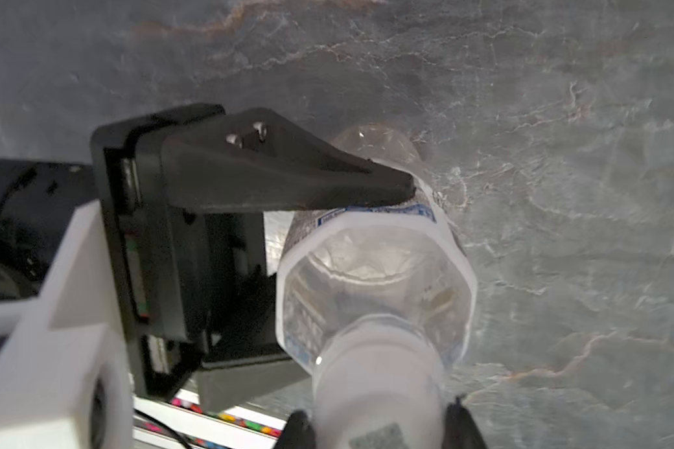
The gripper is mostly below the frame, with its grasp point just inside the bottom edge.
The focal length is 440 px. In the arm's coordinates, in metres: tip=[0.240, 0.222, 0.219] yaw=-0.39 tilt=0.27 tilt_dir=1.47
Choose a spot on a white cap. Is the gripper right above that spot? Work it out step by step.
White cap: at (379, 439)
Spot straight below the gripper: (375, 440)
Gap right in the picture ≈ 0.002 m
Gap up in the picture ≈ 0.006 m
Picture right, in the arm's axes = (cos(yaw), sin(yaw)) = (cos(-0.39), sin(-0.39)) = (0.925, -0.380)
Picture up, in the arm's axes = (-sin(yaw), cos(yaw)) = (0.380, 0.925)
Move = gap right · picture right + gap up · picture up = 0.002 · (0.925, -0.380) + 0.006 · (0.380, 0.925) = (0.004, 0.005) m
New position = tip + move = (0.240, 0.222) + (0.004, 0.005) = (0.244, 0.227) m
Length of the move = √(0.004² + 0.005²) = 0.006 m
Lined up (within 0.02 m)? 0.006 < 0.02, so yes
